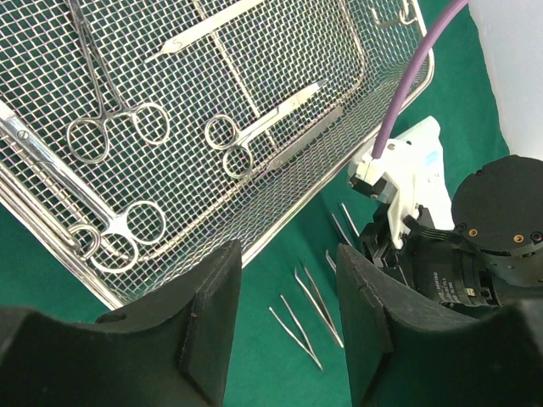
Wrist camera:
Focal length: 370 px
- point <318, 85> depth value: 13.5 inches
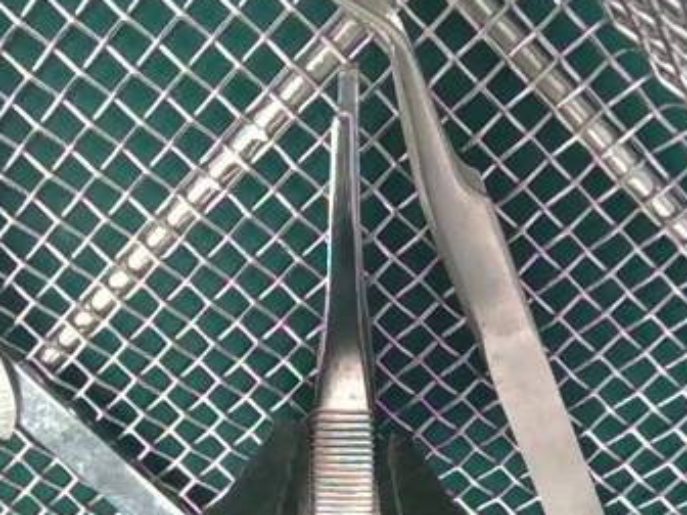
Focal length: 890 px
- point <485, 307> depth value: 5.3 inches
